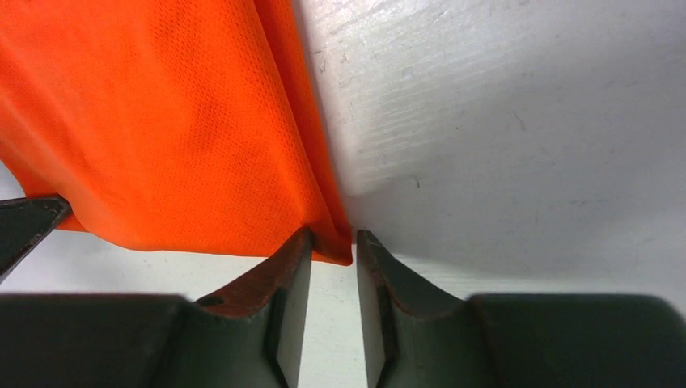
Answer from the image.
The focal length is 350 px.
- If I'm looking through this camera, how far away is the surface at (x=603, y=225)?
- 10.5 centimeters.
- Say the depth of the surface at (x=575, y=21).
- 8.4 centimeters.
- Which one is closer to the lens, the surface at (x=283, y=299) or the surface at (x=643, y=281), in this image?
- The surface at (x=283, y=299).
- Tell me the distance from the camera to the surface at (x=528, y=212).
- 11.3 centimeters.
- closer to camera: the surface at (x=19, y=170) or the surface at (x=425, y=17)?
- The surface at (x=425, y=17).
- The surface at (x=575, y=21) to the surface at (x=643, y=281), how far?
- 8.3 centimeters.
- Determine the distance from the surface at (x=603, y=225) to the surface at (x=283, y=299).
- 9.7 centimeters.
